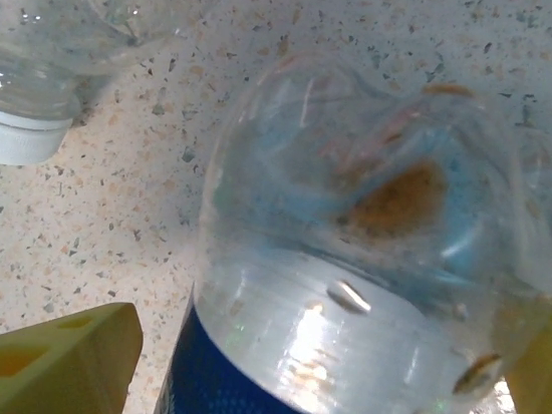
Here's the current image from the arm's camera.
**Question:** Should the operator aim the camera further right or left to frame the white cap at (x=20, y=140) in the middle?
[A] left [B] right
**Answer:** [A] left

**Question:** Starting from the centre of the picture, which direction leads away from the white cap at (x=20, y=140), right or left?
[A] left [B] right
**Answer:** [B] right

